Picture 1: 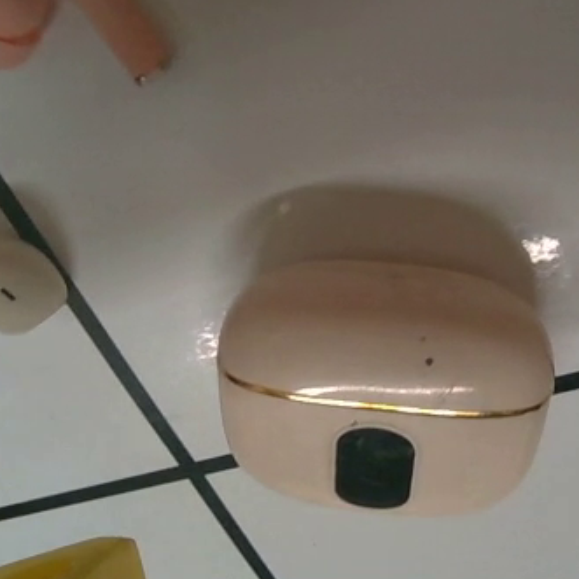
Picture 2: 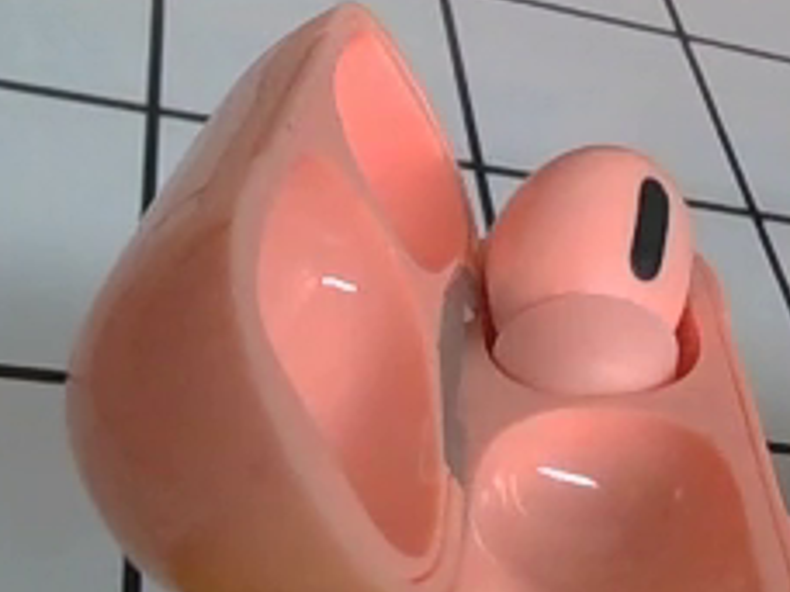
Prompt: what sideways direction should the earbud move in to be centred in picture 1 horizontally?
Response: Right

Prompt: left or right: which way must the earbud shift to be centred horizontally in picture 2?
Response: Left

